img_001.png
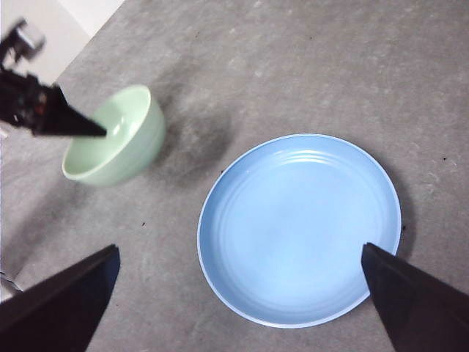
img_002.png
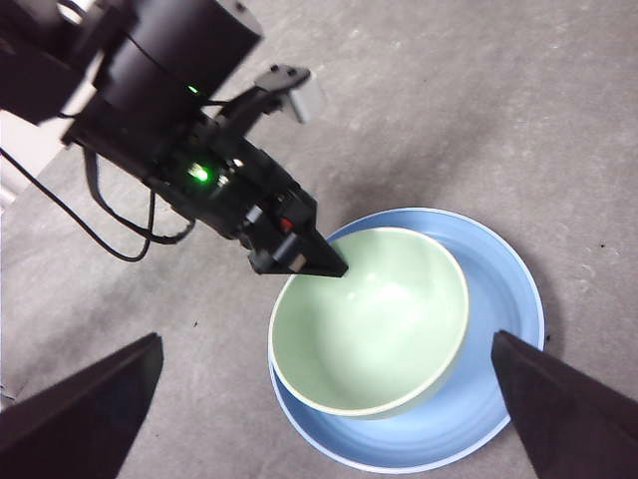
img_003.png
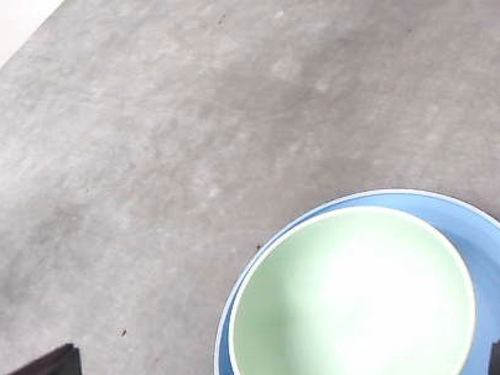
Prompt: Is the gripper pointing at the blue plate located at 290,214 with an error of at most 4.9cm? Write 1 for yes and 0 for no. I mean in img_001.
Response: 0

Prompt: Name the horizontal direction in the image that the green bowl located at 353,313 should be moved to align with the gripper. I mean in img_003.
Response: left

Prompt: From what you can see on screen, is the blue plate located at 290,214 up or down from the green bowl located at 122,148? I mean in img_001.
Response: down

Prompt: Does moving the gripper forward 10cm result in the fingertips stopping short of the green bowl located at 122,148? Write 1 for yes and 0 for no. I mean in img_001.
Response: 1

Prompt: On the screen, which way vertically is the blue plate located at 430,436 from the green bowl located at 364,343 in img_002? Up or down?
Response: down

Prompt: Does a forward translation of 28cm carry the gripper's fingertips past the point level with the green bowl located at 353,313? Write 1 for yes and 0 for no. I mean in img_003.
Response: 1

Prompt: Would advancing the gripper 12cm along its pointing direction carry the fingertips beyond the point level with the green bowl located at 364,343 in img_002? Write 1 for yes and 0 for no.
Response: 0

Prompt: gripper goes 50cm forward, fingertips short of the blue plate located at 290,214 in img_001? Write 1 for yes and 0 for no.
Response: 0

